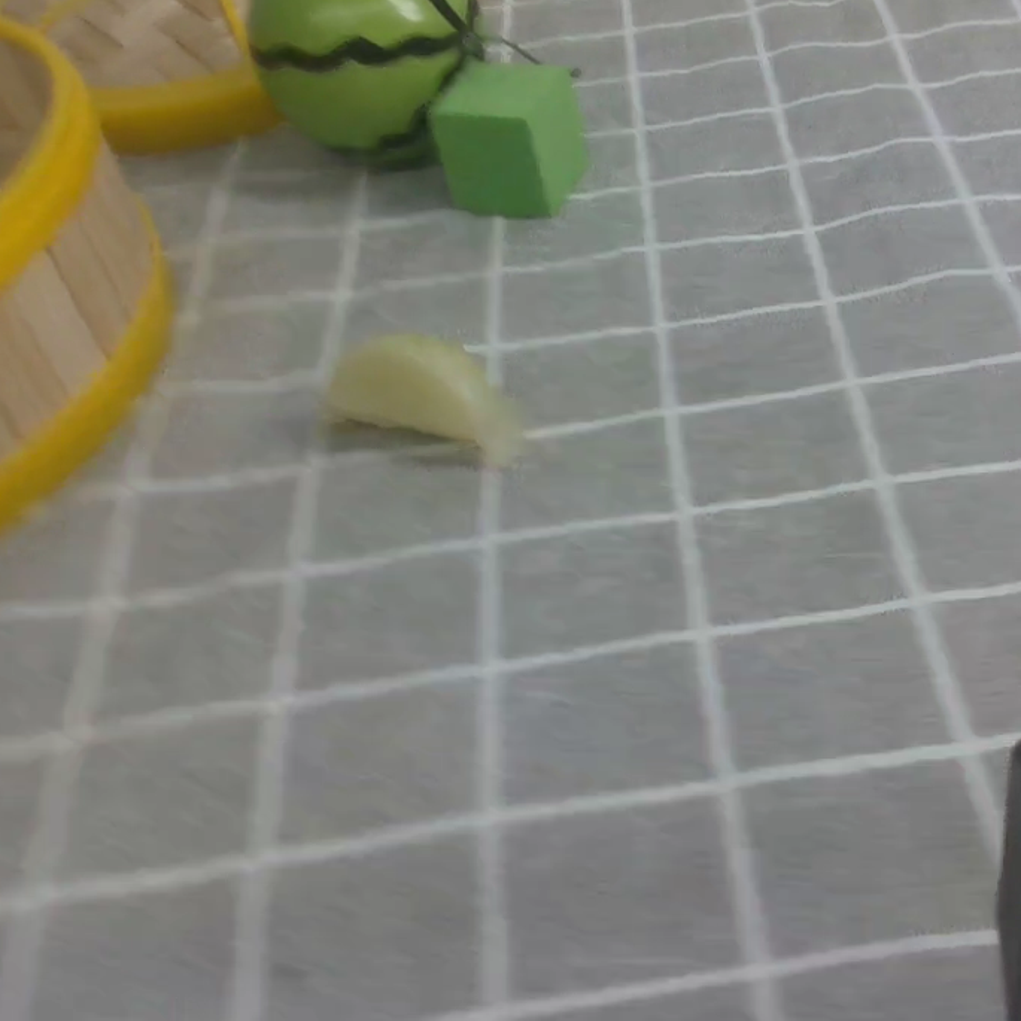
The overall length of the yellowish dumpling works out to five centimetres.
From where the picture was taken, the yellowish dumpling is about thirty-five centimetres away.
